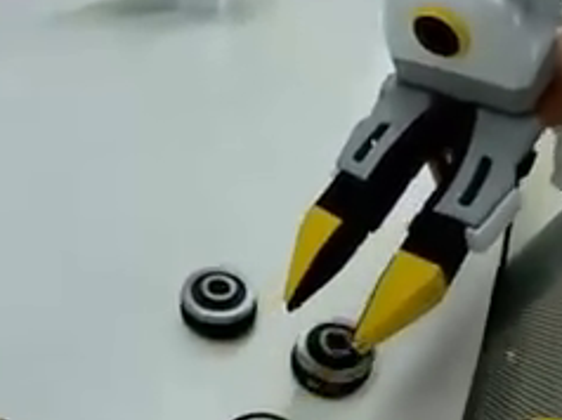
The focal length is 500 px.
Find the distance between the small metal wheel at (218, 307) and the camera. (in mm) about 265 mm
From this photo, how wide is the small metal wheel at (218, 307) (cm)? about 4.1 cm
